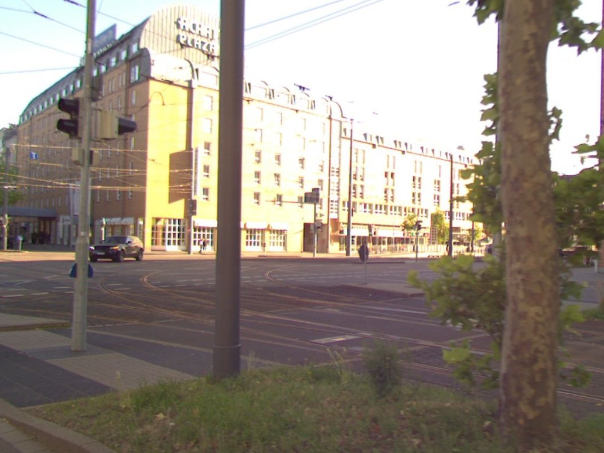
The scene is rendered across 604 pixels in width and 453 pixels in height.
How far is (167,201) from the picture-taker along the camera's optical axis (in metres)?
70.9

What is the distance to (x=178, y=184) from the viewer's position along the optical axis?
236ft

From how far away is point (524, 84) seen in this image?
3.13 meters

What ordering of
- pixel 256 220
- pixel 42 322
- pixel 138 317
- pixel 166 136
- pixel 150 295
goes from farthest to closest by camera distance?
pixel 256 220 → pixel 166 136 → pixel 150 295 → pixel 138 317 → pixel 42 322

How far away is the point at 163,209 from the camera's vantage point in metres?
70.5

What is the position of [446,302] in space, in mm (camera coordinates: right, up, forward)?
(3744, -1899, 14731)

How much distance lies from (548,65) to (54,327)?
9.24 m

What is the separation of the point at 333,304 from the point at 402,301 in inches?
82.8

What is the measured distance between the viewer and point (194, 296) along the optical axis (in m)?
16.3

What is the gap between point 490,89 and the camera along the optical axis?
12.5 ft

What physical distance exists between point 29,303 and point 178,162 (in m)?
59.0

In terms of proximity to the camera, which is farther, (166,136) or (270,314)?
(166,136)

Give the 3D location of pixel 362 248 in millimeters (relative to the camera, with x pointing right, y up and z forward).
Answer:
(2113, -745, 19902)

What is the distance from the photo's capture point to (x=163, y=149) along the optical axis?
2773 inches

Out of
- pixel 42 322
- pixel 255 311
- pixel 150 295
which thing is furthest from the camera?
pixel 150 295

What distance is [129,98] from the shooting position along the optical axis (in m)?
74.1

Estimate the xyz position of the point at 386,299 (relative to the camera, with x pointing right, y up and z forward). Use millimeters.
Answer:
(2296, -1909, 15498)

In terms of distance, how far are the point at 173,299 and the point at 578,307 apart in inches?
396

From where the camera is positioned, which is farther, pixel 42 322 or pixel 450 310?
pixel 450 310

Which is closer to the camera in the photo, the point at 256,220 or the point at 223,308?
the point at 223,308

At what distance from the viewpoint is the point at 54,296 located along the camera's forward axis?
52.1 feet

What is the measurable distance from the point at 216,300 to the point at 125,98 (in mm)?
65225

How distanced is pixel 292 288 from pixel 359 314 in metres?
6.35
